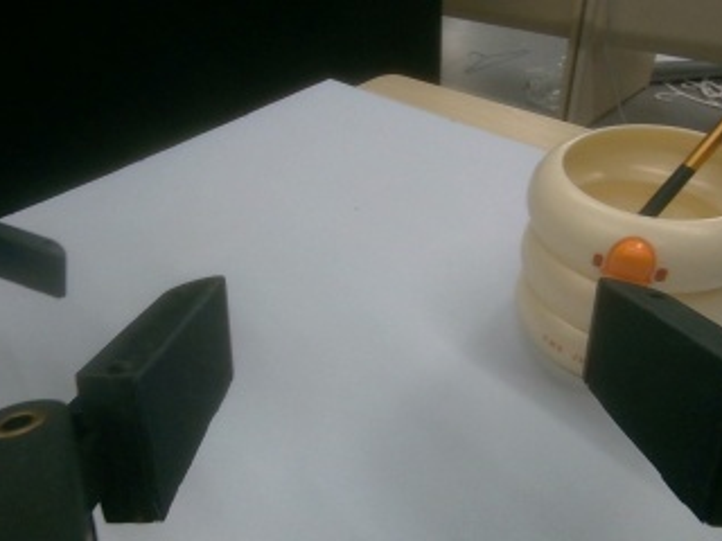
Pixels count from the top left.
Input: Estimate depth: the surface at (583, 170).
Output: Around 251 millimetres.
Input: Estimate depth: the surface at (562, 213).
Output: Around 206 millimetres.
Input: Estimate depth: the surface at (242, 41).
Output: Around 1020 millimetres.
Input: Estimate depth: the surface at (454, 226).
Output: Around 358 millimetres.
Input: Estimate depth: the surface at (666, 48).
Output: Around 1445 millimetres.
Input: Estimate depth: the surface at (547, 86).
Output: Around 2127 millimetres.
